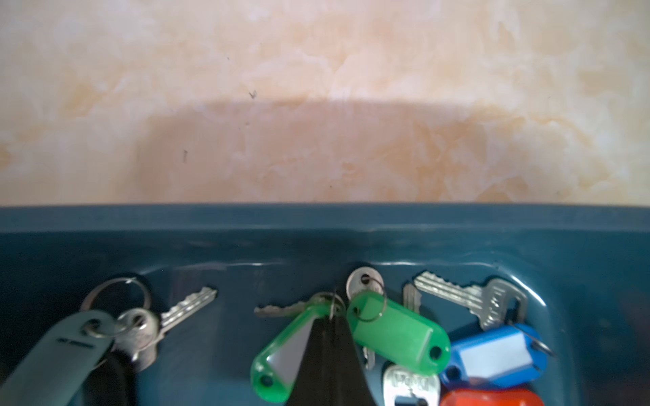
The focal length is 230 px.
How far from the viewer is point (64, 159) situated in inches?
4.75

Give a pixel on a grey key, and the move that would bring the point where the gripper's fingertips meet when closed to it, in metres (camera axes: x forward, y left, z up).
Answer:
(60,348), offset (-0.007, 0.104, -0.003)

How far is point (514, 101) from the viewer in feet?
0.417

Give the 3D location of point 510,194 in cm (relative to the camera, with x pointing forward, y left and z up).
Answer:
(12.0, -9.6, 0.3)

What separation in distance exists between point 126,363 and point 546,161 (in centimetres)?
22.6

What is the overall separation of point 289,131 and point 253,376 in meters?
0.109

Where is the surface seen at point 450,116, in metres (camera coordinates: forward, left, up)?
(0.126, -0.067, 0.043)

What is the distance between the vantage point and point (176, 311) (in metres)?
0.107

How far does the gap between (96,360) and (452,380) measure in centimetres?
15.5

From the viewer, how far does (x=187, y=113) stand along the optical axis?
125 millimetres

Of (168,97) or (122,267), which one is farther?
(168,97)

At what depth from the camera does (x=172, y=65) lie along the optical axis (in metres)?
0.128

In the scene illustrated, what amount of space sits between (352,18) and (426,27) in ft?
0.141

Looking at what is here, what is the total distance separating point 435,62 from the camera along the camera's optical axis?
130mm

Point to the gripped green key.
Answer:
(277, 355)

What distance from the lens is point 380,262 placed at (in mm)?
111

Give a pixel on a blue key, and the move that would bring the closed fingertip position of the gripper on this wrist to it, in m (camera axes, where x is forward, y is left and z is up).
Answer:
[492, 351], offset (0.008, -0.074, -0.014)

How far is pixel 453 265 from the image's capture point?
0.110 metres

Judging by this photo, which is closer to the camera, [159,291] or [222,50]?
[159,291]
